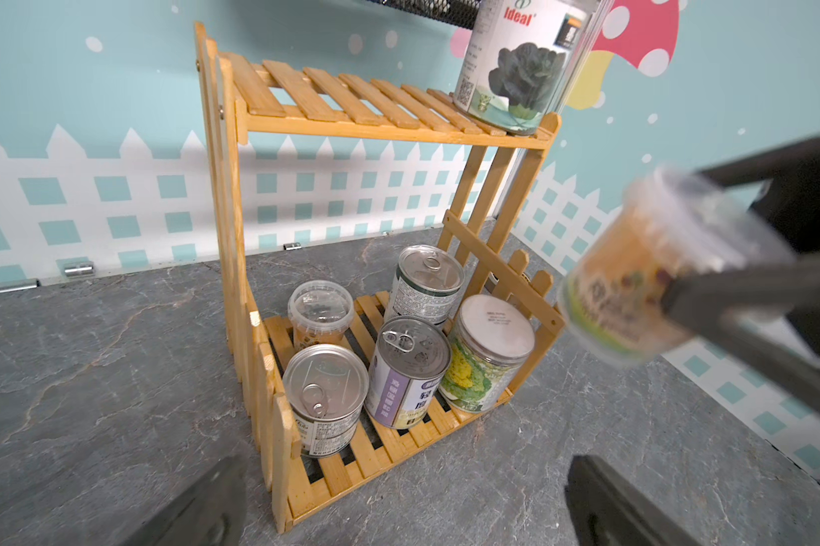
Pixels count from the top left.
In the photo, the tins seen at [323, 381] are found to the left of the gripper.
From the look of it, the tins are 29.7 cm from the camera.
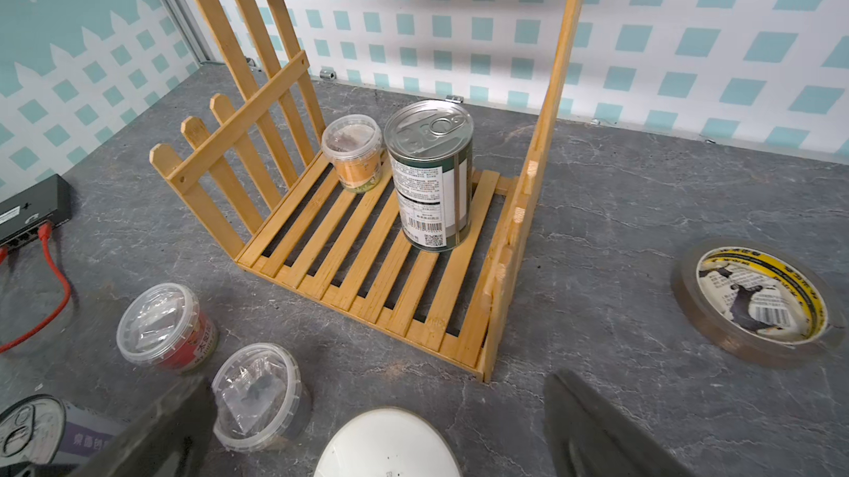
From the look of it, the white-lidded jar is 19.2 cm from the camera.
